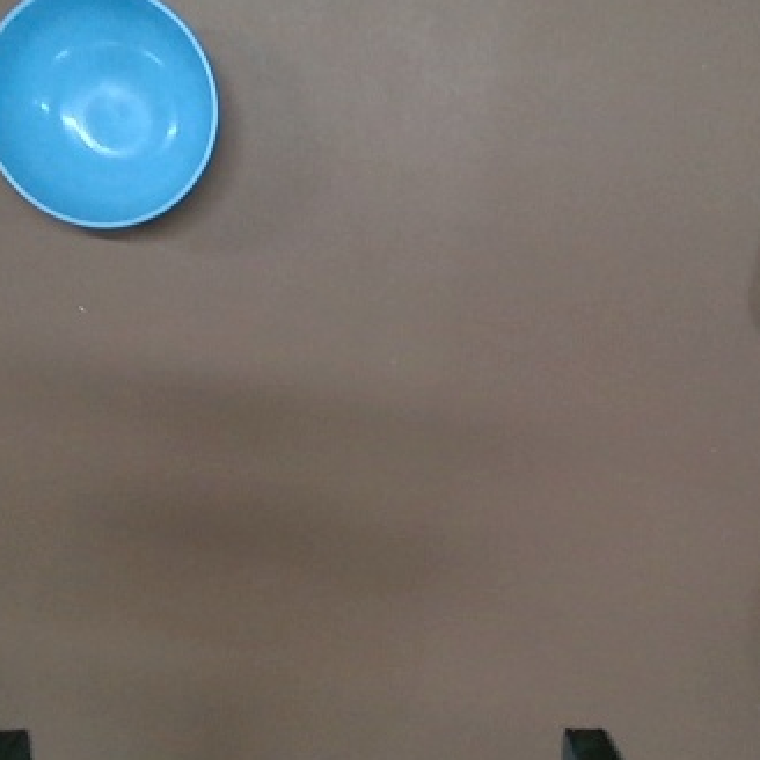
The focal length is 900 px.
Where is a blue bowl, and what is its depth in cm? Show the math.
Location: (100, 110)
Endpoints: (15, 186), (180, 21)
Size in pixels = √((180 - 15)² + (186 - 21)²) = 233 px
Real size ≈ 13.6 cm
Depth = focal length · real size / size in pixels = 900 · 13.6 / 233 = 52.5 cm
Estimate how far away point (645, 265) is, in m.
0.596
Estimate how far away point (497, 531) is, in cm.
63.4
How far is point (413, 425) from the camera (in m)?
0.613
